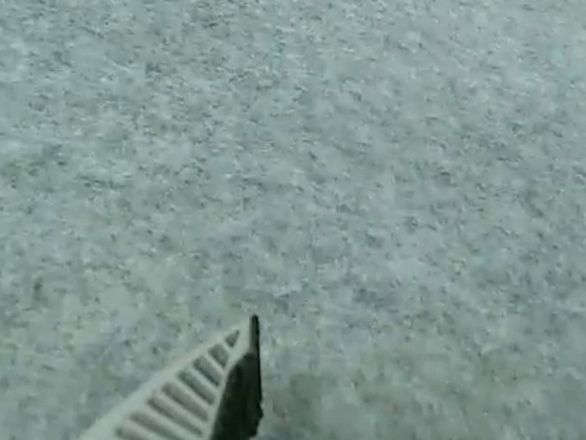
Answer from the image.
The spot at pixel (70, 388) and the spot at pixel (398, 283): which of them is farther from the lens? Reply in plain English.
The spot at pixel (398, 283), it's more distant.
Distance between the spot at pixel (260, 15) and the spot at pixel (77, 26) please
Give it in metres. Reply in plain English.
0.071 meters
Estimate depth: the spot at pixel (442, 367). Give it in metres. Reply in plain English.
I'd estimate 0.188 meters.
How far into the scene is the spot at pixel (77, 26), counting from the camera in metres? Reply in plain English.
It's 0.235 meters away.
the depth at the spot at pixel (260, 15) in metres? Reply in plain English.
Around 0.268 meters.
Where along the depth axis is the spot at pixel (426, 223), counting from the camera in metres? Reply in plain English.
Its depth is about 0.223 meters.
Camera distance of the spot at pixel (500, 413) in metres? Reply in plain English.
Estimated at 0.184 meters.
